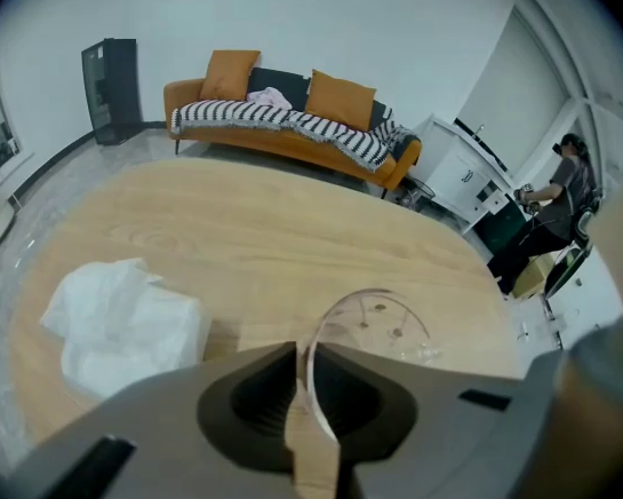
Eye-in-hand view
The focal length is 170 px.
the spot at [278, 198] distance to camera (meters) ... 0.274
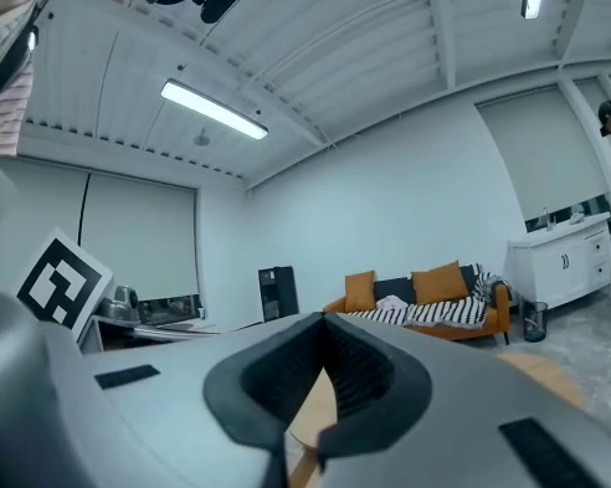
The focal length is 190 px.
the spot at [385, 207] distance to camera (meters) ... 2.159
